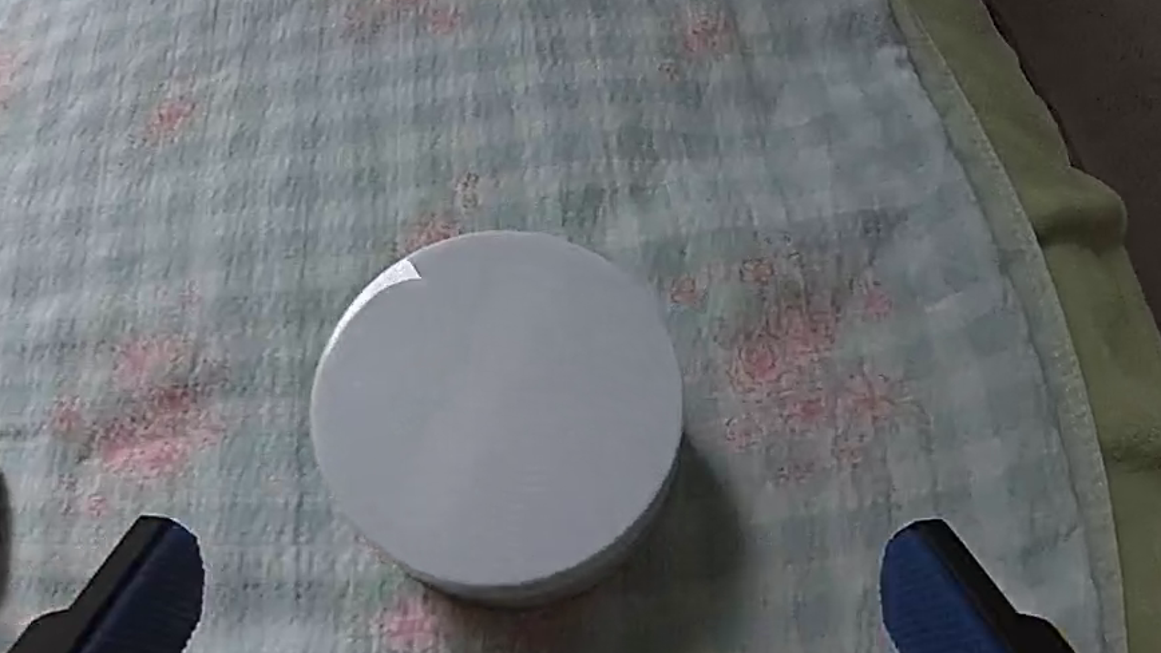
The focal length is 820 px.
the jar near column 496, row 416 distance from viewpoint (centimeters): 14.2
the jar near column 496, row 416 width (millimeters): 68
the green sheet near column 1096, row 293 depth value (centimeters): 19.0
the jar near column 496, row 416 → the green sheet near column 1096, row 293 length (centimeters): 17.3
